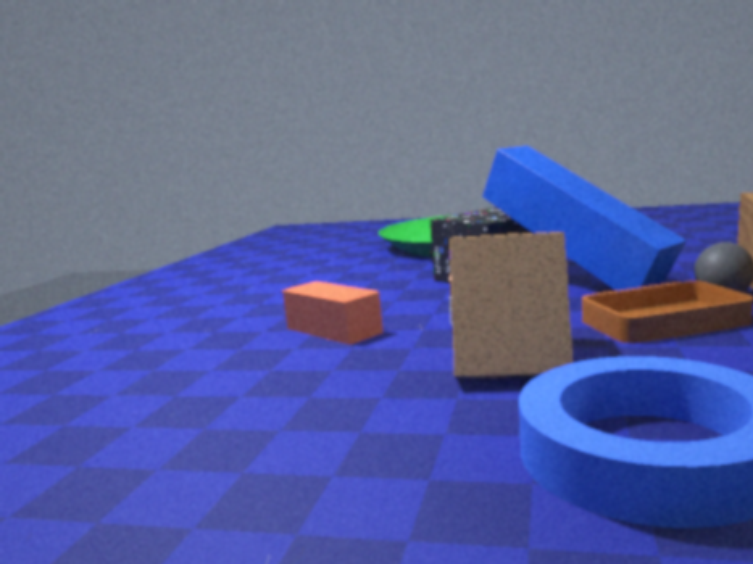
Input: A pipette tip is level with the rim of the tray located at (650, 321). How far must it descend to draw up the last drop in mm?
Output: 14 millimetres
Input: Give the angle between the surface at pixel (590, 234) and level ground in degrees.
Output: 90°
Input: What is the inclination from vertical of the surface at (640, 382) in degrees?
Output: 0°
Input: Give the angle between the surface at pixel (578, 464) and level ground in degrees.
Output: 90°
